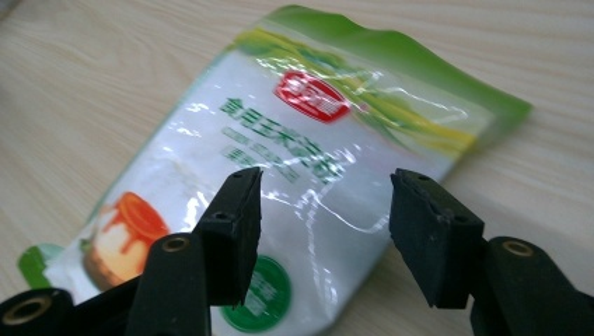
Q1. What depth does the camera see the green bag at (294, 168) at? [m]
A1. around 0.127 m

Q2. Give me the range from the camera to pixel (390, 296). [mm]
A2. around 127 mm

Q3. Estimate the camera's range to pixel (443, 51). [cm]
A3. around 15.8 cm

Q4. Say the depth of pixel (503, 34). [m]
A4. around 0.152 m

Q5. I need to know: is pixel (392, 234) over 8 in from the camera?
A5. no

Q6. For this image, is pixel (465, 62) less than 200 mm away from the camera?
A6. yes

